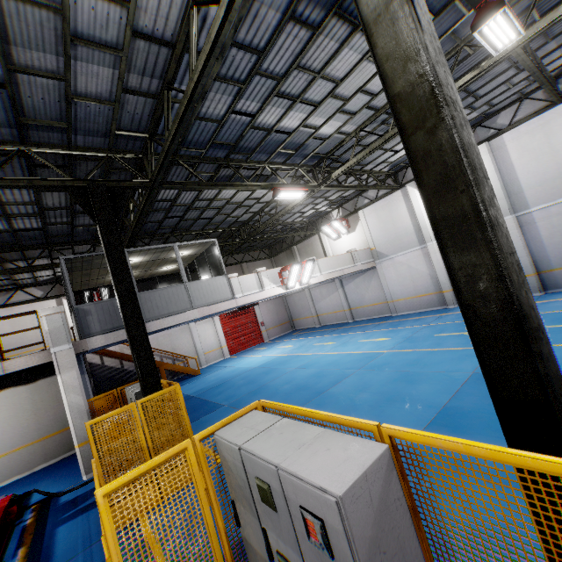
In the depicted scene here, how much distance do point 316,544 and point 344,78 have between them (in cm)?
1010

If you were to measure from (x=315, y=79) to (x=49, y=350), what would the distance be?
11.6 m

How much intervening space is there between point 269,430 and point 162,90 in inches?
298

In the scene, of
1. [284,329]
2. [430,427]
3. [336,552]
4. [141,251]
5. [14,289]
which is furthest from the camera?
[284,329]

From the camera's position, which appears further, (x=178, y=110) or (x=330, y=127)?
(x=330, y=127)

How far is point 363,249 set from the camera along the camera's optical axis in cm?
1997

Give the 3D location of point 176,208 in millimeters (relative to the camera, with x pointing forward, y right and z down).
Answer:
(13562, -5065, -3497)

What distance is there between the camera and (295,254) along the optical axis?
1057 inches

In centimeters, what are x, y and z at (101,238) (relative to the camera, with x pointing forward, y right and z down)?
(755, -483, -115)

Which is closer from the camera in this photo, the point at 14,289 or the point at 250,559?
the point at 250,559

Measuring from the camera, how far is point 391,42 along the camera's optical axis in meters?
2.51

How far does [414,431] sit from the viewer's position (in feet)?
7.04

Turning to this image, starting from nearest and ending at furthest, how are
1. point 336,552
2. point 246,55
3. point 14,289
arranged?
point 336,552, point 246,55, point 14,289

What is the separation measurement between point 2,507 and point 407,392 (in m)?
10.8

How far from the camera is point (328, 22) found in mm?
6375

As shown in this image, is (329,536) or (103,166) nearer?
(329,536)

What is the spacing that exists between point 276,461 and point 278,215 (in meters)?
14.6

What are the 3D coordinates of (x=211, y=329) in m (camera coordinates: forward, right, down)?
(24.48, -6.08, 4.25)

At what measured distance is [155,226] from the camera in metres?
14.9

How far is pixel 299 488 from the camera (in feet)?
6.93

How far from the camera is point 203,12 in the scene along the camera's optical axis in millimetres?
5379

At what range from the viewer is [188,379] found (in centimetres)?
1998

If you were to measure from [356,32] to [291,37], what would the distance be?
1640mm
